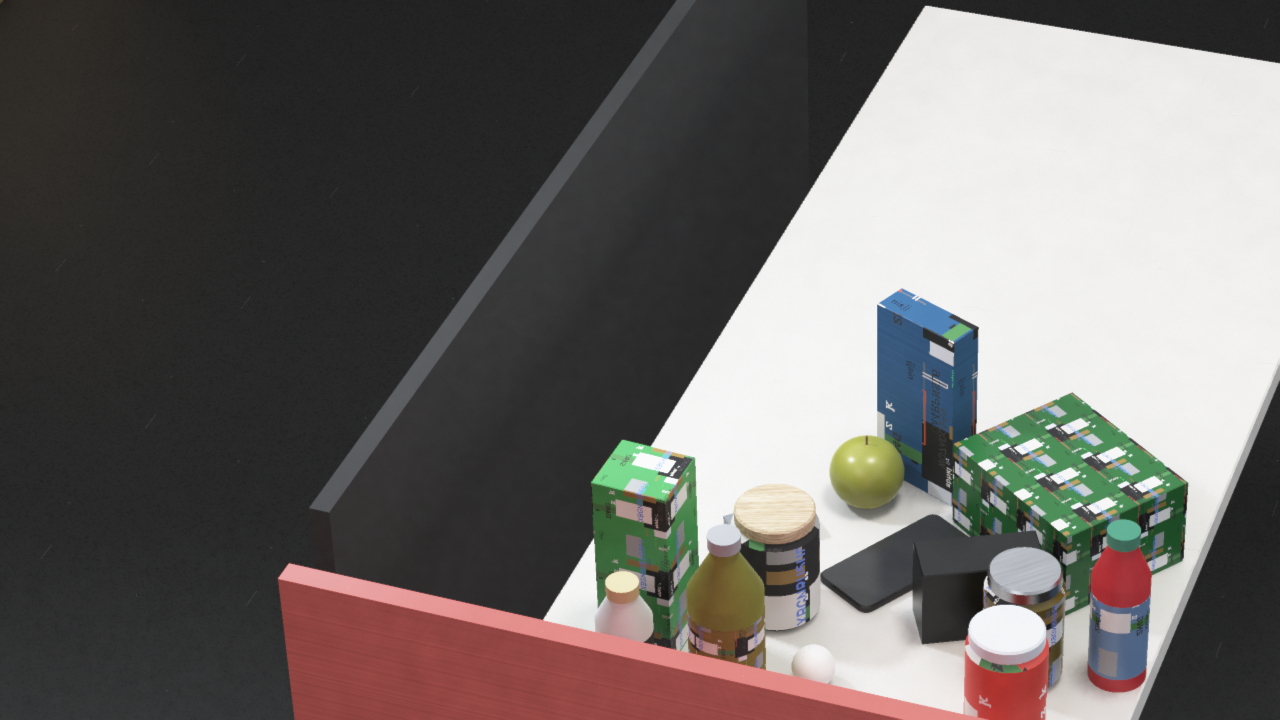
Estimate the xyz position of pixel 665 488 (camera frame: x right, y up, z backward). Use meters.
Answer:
(0.023, -0.115, -3.384)

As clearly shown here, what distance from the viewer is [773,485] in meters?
3.502

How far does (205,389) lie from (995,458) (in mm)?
1919

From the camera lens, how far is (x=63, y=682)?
474.5 centimetres

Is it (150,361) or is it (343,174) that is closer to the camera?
(150,361)

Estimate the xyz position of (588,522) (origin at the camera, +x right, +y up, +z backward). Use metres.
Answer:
(-0.056, -0.175, -4.090)

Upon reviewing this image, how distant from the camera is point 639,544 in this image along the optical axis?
3.414 metres

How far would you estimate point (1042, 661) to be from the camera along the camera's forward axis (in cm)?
329.7

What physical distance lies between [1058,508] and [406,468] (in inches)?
23.99

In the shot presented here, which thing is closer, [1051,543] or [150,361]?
[1051,543]

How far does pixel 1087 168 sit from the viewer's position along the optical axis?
413.0 centimetres

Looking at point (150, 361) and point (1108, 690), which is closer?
point (1108, 690)

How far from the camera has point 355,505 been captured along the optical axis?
345.4 cm

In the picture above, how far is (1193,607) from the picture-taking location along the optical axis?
15.701 ft

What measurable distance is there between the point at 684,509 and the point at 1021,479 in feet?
1.102

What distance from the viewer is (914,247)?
401.9cm

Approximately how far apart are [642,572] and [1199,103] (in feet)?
3.670
